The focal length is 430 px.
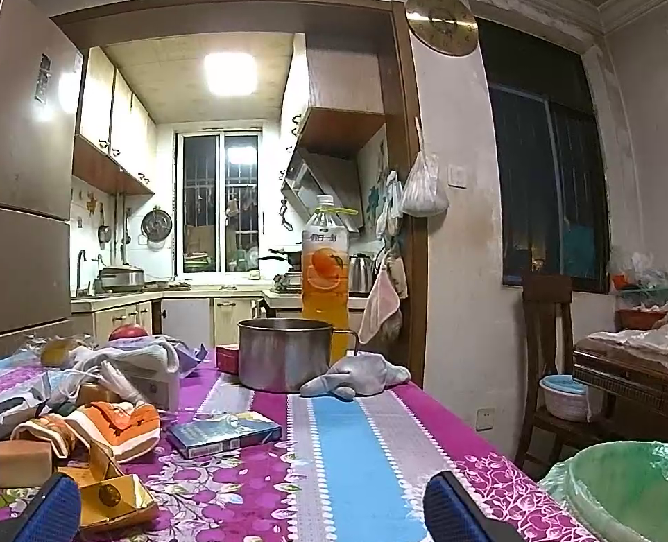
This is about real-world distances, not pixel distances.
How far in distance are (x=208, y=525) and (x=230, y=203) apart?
12.023ft

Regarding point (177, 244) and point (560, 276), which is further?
point (177, 244)

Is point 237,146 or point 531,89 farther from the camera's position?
point 237,146

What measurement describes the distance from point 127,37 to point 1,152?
1.153 meters

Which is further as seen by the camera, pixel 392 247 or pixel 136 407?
pixel 392 247

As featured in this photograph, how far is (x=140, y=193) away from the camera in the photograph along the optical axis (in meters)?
3.367

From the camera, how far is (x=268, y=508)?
251 millimetres

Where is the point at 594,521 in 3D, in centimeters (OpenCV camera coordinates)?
(20.0, 16.2, 22.7)

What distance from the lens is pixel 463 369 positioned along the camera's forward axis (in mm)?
1645

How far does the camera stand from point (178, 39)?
2169mm

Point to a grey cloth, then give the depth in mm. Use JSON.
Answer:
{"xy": [354, 375], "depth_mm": 541}

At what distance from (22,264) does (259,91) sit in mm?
2504

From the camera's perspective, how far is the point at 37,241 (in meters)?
1.047

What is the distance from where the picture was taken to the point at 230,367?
633 mm

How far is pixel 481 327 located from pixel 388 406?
127.7cm

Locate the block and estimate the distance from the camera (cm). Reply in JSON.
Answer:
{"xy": [21, 460], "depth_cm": 22.5}

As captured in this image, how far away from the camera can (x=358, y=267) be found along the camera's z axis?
204.1 centimetres

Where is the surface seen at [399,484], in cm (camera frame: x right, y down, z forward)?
(5.6, 16.0, 29.7)

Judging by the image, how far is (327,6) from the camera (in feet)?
5.283
